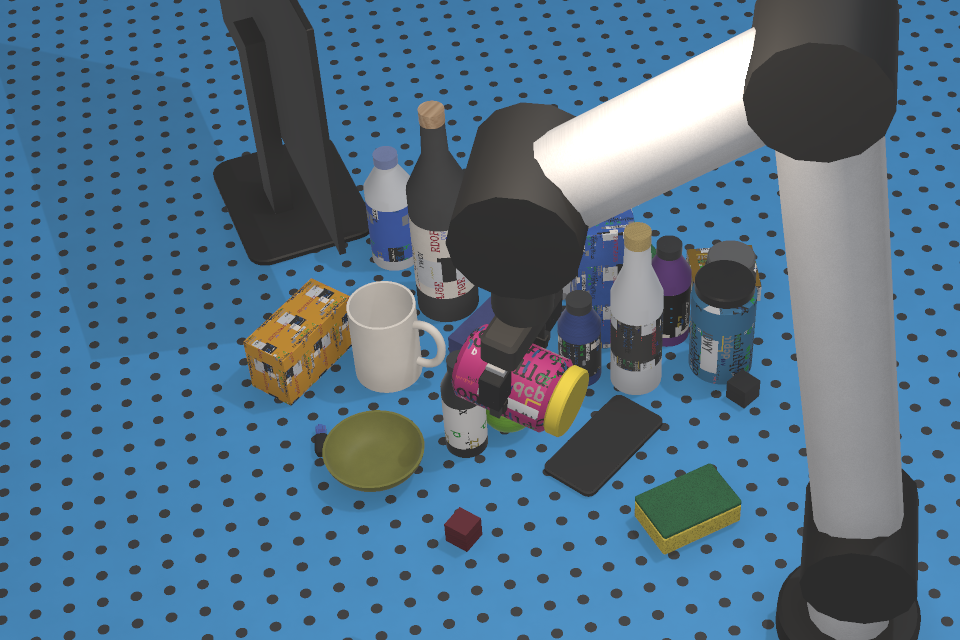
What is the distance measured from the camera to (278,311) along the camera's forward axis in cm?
206.0

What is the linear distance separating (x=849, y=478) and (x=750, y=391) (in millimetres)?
440

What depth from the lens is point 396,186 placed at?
6.981 feet

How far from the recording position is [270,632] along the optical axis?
1.83 m

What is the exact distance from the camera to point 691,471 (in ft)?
6.27

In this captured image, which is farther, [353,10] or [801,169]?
[353,10]

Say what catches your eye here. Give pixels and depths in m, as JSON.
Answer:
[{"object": "cube", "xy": [743, 388], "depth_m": 2.001}, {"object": "jar", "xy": [722, 321], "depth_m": 1.963}]

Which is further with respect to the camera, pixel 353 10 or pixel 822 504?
pixel 353 10

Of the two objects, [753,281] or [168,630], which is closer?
[168,630]

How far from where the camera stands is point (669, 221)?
7.383 ft

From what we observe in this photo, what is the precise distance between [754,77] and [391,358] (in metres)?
0.85

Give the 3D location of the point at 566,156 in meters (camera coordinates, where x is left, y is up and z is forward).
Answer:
(-0.067, 0.127, 1.356)

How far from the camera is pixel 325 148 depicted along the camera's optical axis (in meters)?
1.94

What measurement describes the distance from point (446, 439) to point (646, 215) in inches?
18.24

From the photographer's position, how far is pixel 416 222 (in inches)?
80.34

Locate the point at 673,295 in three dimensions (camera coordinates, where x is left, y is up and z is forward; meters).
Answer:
(-0.226, 0.029, 2.032)

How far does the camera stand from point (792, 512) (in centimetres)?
190.5

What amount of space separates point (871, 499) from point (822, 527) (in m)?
0.07
